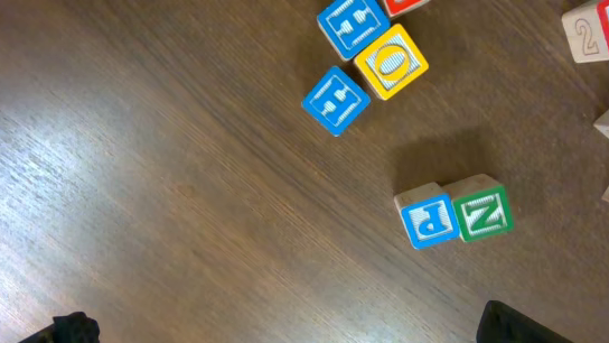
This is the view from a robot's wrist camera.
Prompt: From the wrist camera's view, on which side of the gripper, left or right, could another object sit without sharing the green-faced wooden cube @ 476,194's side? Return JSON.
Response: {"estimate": "left"}

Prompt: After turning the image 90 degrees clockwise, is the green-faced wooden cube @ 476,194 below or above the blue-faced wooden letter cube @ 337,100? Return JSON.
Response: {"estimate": "below"}

